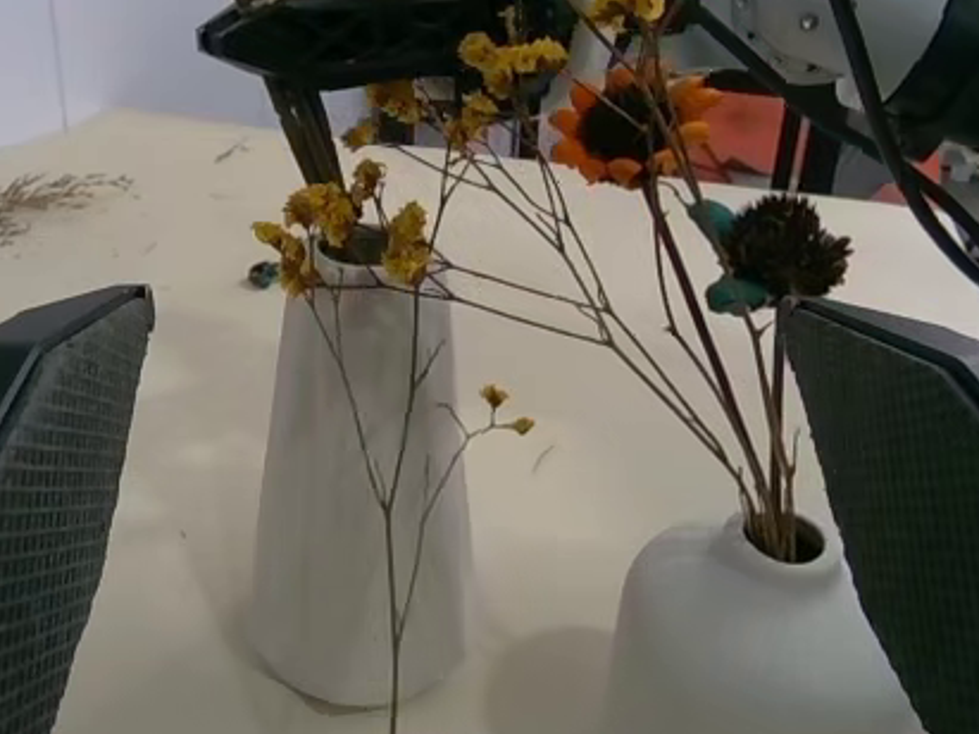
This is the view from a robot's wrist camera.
- how wide the tall vase seen at (322, 563) is, in inches?
- 2.4 inches
- Tell me the distance between the camera and the tall vase seen at (322, 563). [inches]
- 10.8 inches
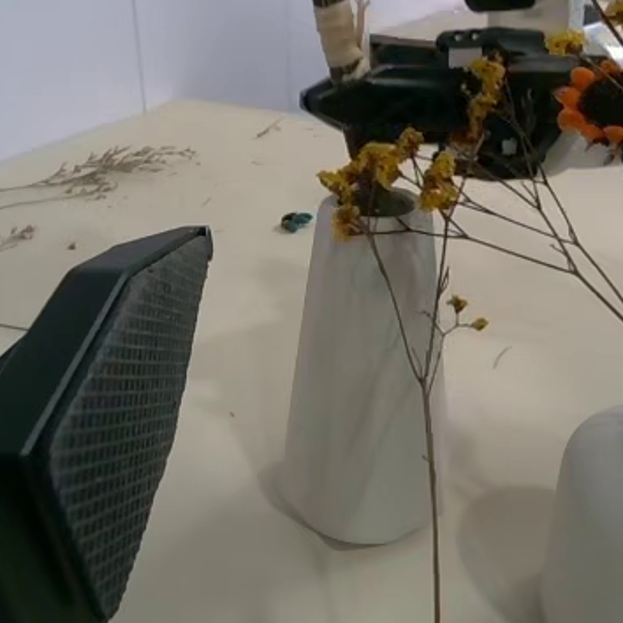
- how wide the pale twine wrap seen at (340, 27) is, in inches?
- 0.6 inches
- Tell me the distance between the camera and the pale twine wrap seen at (340, 27). [inches]
- 9.6 inches
